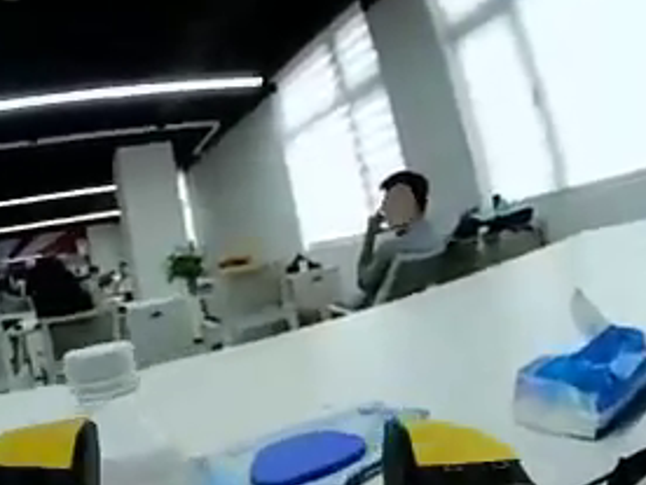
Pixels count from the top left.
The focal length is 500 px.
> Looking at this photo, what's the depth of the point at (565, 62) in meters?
2.42 m.
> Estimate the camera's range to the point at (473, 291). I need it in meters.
1.19 m.
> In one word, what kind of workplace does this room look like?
Office
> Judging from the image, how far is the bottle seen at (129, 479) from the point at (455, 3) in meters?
3.45 m.
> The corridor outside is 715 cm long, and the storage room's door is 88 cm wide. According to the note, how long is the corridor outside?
The corridor outside is 715 cm long.
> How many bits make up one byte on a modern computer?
Eight bits
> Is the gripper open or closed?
It is open
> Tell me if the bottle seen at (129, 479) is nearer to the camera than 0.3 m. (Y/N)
Y.
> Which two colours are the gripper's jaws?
Yellow and black
